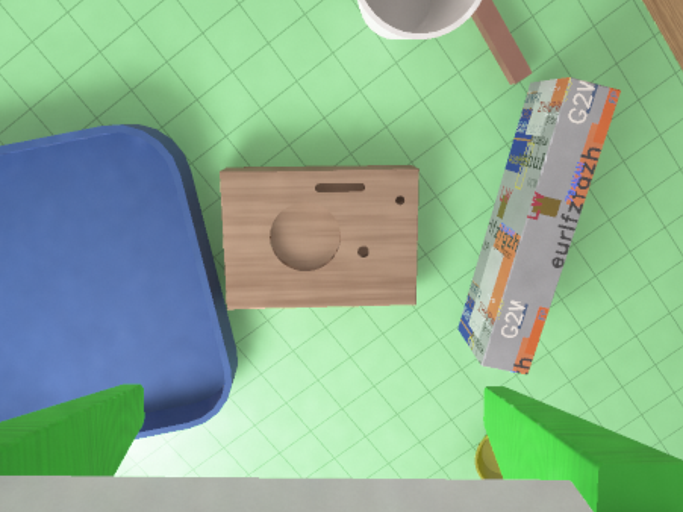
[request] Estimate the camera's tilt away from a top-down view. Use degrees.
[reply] 16 deg
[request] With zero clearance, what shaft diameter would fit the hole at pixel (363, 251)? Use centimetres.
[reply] 0.9 centimetres
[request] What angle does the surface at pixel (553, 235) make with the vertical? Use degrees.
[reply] 90 deg
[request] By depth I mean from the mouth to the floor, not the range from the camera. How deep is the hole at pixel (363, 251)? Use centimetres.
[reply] 0.6 centimetres
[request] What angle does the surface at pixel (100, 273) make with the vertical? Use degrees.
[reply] 90 deg
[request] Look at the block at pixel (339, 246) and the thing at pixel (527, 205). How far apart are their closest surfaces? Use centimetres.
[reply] 4.5 centimetres
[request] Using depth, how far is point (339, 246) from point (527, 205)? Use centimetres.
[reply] 12.9 centimetres
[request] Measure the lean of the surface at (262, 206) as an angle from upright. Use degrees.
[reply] 90 deg
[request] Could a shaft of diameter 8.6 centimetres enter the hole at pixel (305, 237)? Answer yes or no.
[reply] no
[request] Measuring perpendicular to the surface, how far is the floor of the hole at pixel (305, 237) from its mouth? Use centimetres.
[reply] 0.6 centimetres
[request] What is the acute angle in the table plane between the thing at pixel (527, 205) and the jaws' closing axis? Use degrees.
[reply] 77 deg
